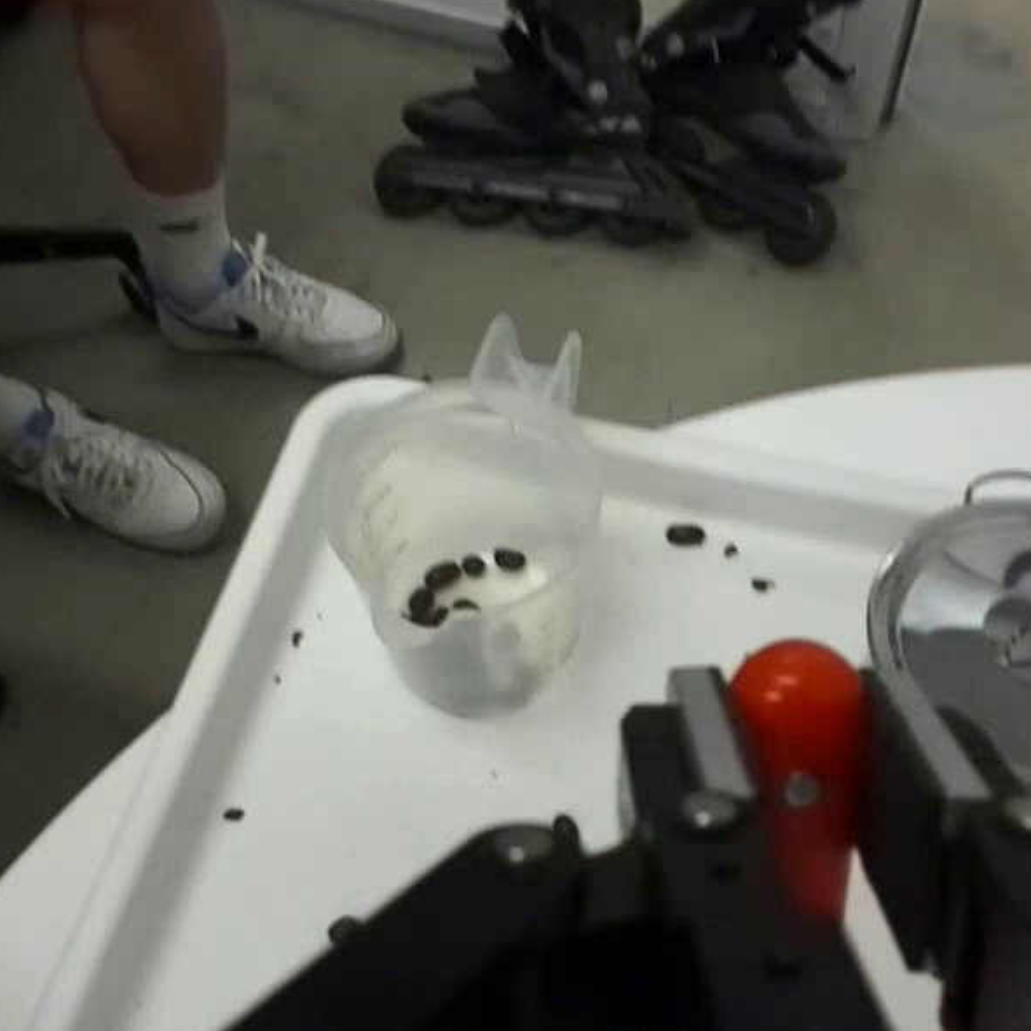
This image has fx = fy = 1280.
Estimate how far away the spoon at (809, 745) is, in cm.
17.4
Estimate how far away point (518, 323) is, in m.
1.480
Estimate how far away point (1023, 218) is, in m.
1.571
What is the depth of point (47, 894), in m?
0.403
